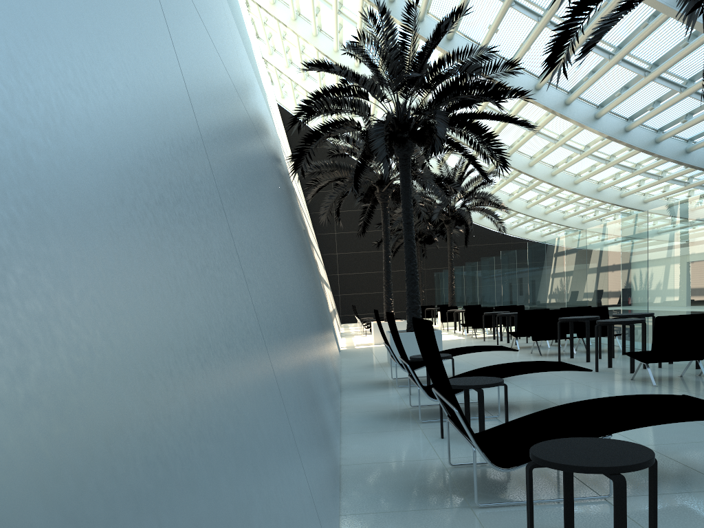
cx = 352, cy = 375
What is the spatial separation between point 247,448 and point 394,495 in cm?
243

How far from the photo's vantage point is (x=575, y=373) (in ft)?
29.9

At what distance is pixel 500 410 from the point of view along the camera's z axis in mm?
6640

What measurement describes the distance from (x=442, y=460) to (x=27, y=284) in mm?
4218

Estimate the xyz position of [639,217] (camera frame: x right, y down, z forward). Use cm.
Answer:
(538, -296, 1124)

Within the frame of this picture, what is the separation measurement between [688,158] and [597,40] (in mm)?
11720

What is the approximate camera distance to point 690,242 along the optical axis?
9.94 meters

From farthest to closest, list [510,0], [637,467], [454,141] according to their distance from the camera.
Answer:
[510,0]
[454,141]
[637,467]

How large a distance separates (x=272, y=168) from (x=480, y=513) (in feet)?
18.7

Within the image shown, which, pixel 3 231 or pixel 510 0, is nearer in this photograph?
pixel 3 231

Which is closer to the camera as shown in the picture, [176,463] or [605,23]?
[176,463]

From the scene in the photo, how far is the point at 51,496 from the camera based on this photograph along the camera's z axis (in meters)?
0.66

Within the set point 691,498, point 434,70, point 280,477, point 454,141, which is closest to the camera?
point 280,477

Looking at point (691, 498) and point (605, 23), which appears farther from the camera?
point (605, 23)

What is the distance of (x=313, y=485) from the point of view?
2.87 meters

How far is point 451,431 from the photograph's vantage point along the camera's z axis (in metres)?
5.75

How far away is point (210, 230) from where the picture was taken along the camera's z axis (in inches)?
82.7

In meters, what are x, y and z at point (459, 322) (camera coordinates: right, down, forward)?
(3.88, -1.90, 21.60)

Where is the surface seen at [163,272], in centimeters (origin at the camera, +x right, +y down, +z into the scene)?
(-43, -23, 137)

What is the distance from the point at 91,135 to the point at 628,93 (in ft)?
57.0

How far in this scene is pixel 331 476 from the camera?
3.82 m

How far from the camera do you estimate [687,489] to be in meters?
3.75

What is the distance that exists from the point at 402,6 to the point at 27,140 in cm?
1891
